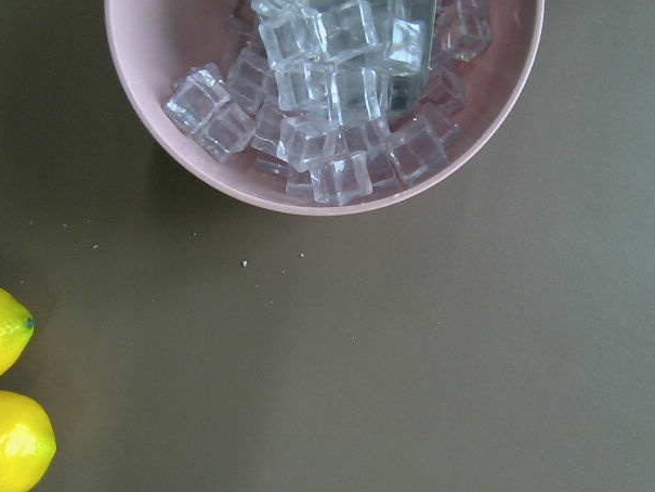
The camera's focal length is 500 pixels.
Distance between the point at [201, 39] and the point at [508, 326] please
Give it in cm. 25.3
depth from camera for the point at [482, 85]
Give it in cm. 26.3
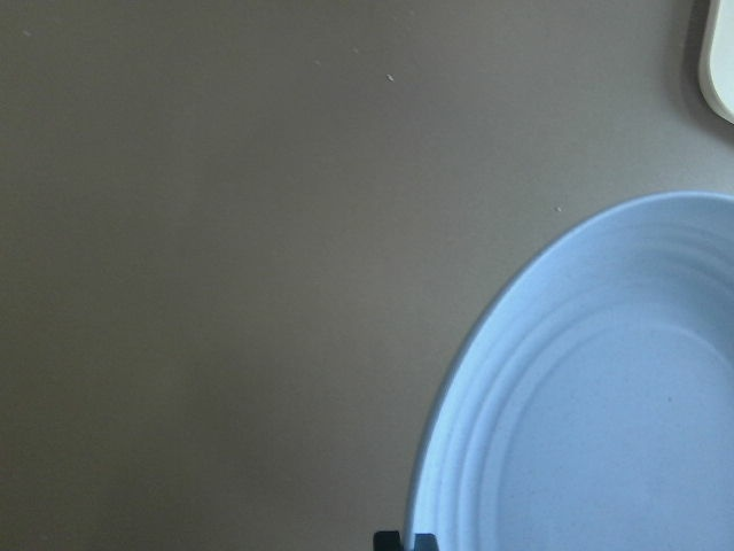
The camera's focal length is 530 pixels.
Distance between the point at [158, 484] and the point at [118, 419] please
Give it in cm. 3.3
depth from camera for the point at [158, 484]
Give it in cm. 22.6
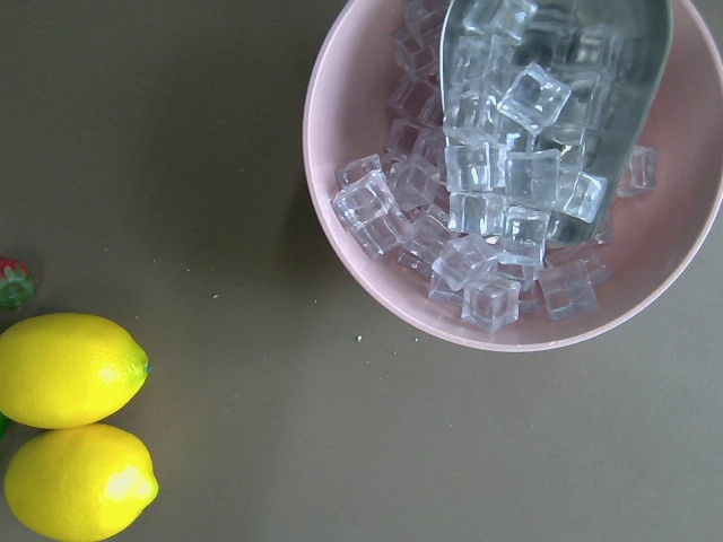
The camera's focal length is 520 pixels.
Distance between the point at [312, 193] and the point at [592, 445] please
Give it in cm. 25.3
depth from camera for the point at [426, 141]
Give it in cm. 28.3
